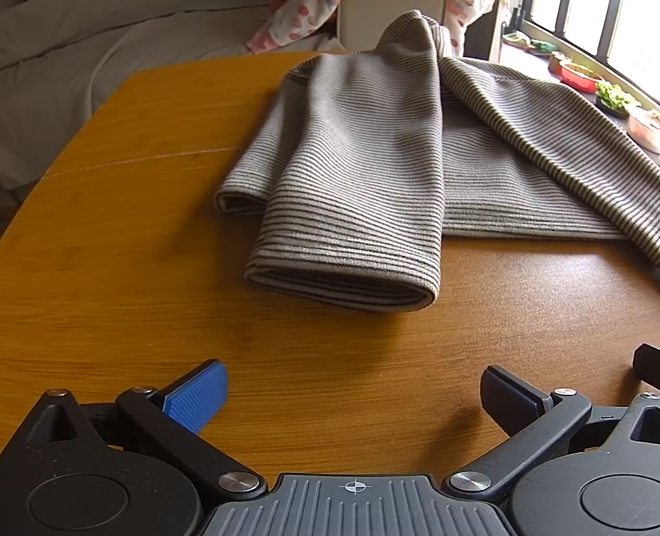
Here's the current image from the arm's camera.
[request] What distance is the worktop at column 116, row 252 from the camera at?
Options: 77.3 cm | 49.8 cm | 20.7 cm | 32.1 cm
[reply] 20.7 cm
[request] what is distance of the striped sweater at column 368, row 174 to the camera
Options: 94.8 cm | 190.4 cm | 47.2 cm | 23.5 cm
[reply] 23.5 cm
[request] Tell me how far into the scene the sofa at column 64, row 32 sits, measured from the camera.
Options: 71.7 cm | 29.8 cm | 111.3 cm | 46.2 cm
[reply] 111.3 cm
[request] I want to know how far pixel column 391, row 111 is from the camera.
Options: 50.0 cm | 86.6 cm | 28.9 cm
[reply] 28.9 cm
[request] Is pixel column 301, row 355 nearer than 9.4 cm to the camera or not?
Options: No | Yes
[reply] No
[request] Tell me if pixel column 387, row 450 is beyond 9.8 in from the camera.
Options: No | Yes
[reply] No
